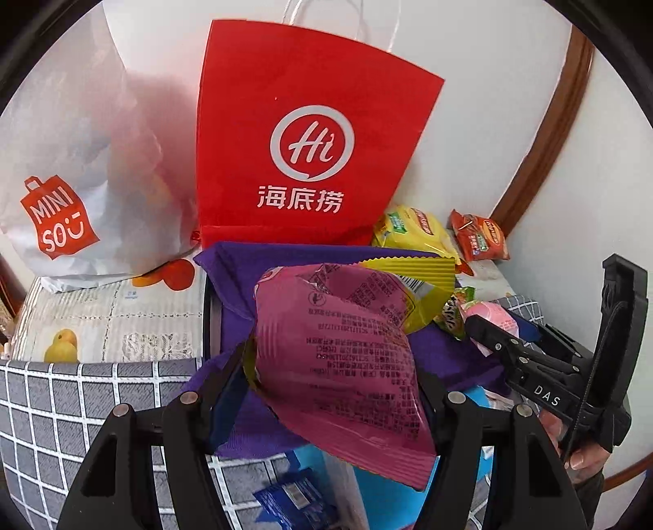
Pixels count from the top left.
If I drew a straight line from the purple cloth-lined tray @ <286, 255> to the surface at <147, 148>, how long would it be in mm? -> 200 millimetres.
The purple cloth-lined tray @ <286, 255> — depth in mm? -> 288 millimetres.
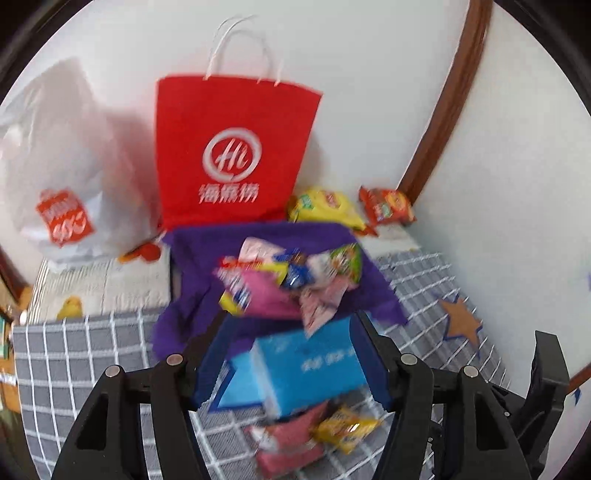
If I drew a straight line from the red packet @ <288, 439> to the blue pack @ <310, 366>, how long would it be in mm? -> 82 millimetres.
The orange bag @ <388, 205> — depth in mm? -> 580 millimetres.
